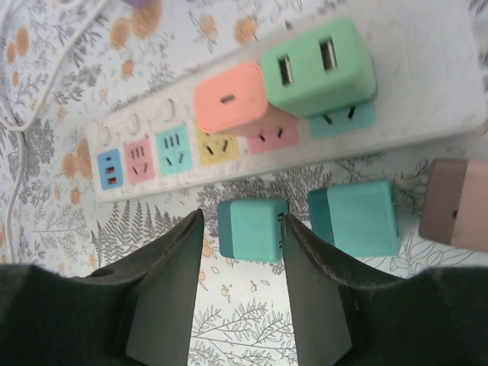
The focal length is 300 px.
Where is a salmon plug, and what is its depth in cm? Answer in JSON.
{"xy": [229, 107], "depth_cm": 14.5}
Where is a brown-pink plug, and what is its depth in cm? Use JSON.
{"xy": [457, 204], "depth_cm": 13.5}
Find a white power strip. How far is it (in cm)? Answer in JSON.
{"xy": [427, 100], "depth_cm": 13.6}
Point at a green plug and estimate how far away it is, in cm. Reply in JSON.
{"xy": [319, 66], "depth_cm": 11.6}
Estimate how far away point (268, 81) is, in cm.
12.8
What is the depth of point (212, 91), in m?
0.150
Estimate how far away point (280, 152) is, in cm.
17.9
